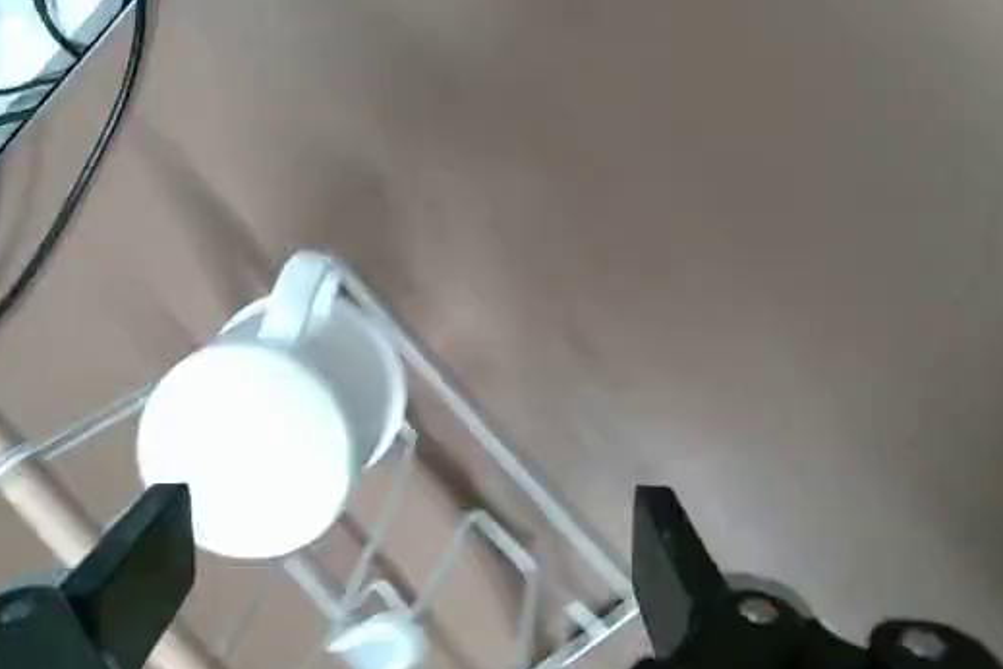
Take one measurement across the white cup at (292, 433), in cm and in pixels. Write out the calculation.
Physical size ≈ 6.0 cm
Edges: (209, 344), (349, 494)
Size in the image = √((349 - 209)² + (494 - 344)²) = 205 px
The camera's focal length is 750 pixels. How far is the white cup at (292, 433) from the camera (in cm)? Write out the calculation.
Distance from the camera = focal length × physical size / size in the image = 750 × 6.0 / 205 = 22.0 cm
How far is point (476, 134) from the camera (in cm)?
36.1
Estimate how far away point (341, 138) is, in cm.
37.4
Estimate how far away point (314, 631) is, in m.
0.41
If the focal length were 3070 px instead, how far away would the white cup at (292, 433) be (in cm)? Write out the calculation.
Distance from the camera = focal length × physical size / size in the image = 3070 × 6.0 / 205 = 89.9 cm
